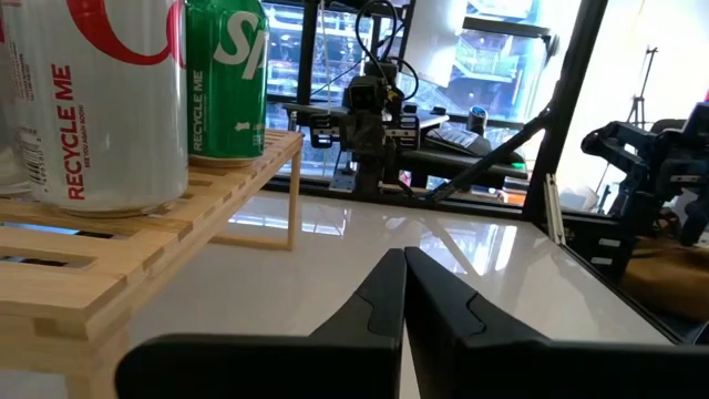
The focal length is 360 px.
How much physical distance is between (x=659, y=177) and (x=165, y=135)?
0.927 metres

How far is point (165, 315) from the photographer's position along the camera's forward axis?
353mm

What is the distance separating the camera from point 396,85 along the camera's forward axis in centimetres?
63.4

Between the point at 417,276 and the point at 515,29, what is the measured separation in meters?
3.927

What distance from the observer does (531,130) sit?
0.737 meters

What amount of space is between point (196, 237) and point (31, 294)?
73 millimetres

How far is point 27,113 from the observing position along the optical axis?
0.470ft

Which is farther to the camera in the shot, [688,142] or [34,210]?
[688,142]

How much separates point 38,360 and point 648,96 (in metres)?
3.717

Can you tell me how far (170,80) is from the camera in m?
0.161

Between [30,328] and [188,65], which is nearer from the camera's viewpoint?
[30,328]

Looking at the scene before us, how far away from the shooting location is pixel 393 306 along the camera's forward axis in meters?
0.067

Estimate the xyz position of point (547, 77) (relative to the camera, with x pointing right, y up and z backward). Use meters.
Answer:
(1.816, 1.203, -3.399)

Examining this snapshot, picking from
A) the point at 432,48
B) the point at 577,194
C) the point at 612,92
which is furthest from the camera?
the point at 577,194

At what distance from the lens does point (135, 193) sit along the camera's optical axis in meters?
0.161

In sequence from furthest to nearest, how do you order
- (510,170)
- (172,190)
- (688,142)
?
(510,170)
(688,142)
(172,190)

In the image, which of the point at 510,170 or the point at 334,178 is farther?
the point at 510,170

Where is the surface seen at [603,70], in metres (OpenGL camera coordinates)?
(2.099, 1.134, -3.033)

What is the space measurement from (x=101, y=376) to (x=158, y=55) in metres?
0.125

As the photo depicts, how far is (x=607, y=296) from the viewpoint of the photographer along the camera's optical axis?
0.506 metres

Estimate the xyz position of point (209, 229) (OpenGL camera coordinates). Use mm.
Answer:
(-80, -15, -193)

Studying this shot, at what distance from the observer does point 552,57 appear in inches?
131.87

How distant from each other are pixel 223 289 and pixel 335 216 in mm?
293
